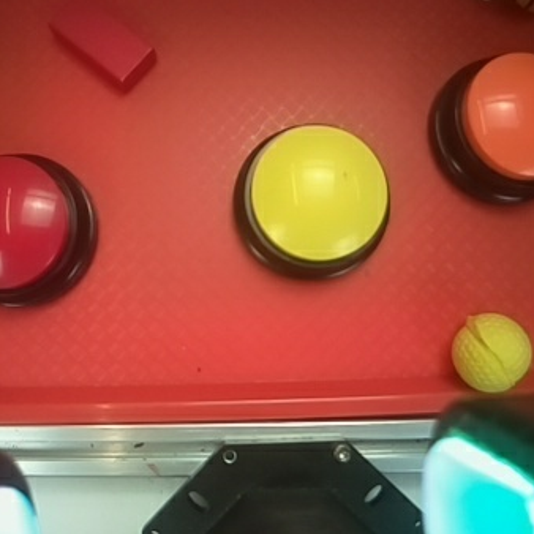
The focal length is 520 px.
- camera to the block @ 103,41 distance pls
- 29.4 cm
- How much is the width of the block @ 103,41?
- 3.2 cm
